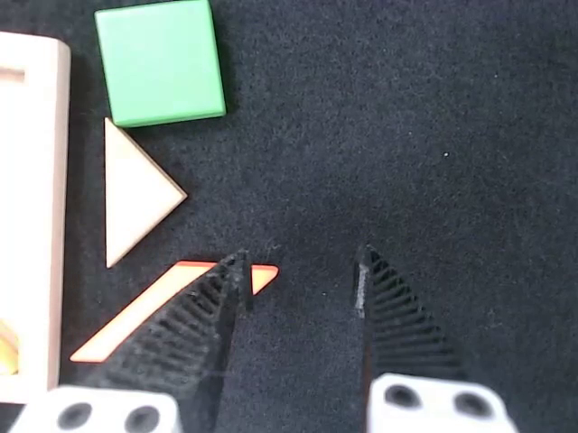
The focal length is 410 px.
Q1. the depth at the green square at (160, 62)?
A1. 13.1 cm

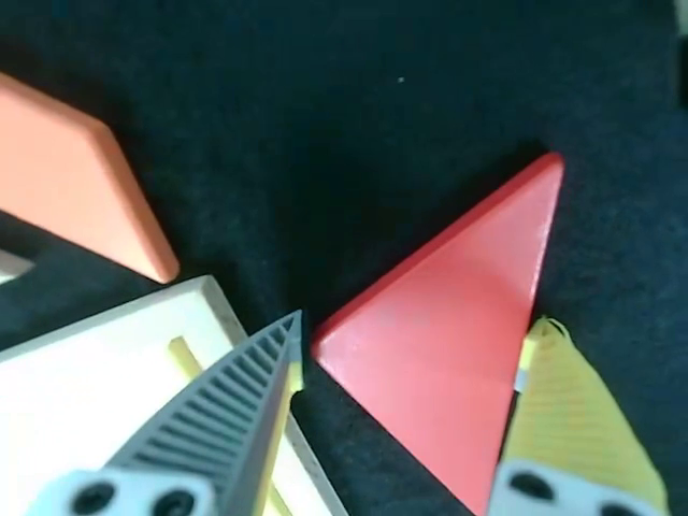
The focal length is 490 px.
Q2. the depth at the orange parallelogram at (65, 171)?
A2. 10.0 cm

